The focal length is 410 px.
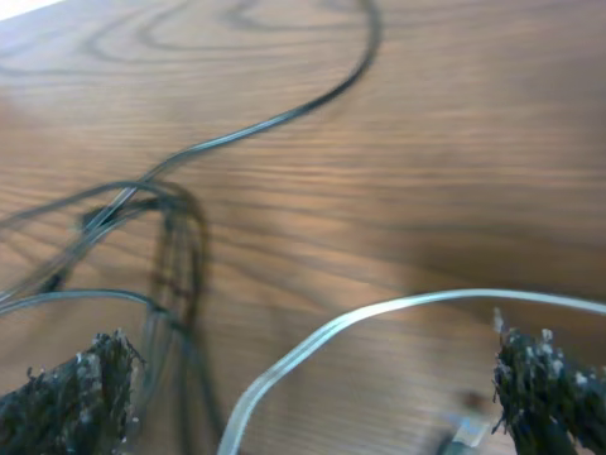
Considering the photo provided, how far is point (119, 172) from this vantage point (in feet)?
1.119

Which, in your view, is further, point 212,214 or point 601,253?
point 212,214

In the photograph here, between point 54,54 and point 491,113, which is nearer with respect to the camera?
point 491,113

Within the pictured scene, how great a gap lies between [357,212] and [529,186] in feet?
0.293

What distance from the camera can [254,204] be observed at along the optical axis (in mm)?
270

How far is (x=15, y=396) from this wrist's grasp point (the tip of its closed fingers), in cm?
5.5

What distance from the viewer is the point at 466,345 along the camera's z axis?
0.189 meters

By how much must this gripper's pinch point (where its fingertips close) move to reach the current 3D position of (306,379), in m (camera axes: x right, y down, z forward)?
(0.002, 0.045, 0.118)

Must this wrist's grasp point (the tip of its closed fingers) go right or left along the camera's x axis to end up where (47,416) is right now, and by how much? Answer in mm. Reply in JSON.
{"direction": "left", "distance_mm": 42}

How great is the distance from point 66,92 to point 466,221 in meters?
0.424

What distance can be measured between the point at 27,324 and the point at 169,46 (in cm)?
27.0

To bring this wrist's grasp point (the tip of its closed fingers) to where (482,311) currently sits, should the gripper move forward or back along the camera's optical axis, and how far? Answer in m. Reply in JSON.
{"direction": "forward", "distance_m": 0.096}

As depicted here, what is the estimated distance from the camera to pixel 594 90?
8.24 inches

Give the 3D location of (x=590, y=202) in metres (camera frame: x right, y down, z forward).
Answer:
(0.135, -0.012, 0.190)

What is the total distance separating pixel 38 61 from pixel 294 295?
1.531 ft

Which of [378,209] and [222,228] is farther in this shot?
[222,228]

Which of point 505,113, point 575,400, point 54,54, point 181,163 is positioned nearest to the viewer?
point 575,400

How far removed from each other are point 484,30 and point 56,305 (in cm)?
35.5

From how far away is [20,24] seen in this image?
1.815ft

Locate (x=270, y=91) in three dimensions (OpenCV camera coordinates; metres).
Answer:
(-0.024, -0.101, 0.305)

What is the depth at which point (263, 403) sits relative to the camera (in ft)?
0.712

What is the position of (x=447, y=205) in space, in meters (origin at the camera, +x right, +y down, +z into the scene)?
(0.077, -0.012, 0.218)

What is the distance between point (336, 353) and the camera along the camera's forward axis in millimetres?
211

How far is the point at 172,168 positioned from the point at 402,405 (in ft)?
0.762

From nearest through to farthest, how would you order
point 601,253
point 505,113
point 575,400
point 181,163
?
point 575,400
point 601,253
point 505,113
point 181,163

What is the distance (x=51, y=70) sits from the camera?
0.464 m

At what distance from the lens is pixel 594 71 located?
0.213 metres
